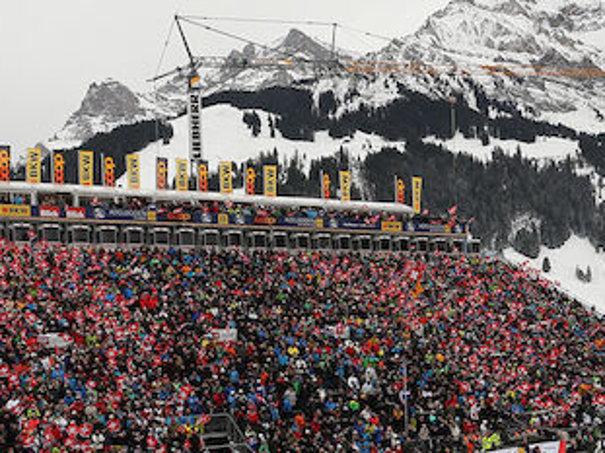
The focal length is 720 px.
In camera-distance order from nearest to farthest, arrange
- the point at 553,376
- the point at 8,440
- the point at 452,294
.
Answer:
the point at 8,440, the point at 553,376, the point at 452,294

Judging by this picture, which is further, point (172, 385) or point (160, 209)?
point (160, 209)

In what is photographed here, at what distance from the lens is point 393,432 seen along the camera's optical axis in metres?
25.3

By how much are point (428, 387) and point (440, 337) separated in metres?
4.99

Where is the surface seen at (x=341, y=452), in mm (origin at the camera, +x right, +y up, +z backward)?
(1259, -7328, -23053)

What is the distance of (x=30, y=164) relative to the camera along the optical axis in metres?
48.7

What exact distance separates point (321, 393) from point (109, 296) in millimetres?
10444

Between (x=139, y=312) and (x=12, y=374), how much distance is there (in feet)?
25.1

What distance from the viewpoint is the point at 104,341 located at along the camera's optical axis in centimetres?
2701

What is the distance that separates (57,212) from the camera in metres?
39.1

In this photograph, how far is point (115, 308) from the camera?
98.1ft

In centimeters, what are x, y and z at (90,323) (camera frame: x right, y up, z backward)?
(-793, -371, -2815)

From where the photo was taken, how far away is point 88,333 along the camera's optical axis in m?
27.3

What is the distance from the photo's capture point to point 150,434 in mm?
21296

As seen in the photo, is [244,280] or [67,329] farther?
[244,280]

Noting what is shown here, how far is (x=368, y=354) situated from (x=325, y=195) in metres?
26.2

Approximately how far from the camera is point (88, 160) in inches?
1877

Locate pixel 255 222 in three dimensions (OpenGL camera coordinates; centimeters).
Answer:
(-263, 19, -4239)

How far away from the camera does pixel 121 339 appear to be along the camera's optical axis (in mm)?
27322

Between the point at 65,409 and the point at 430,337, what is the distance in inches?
661

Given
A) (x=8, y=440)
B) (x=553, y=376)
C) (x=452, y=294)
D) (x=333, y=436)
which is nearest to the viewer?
(x=8, y=440)

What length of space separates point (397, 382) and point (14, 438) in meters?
13.7

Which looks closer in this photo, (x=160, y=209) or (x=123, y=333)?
(x=123, y=333)
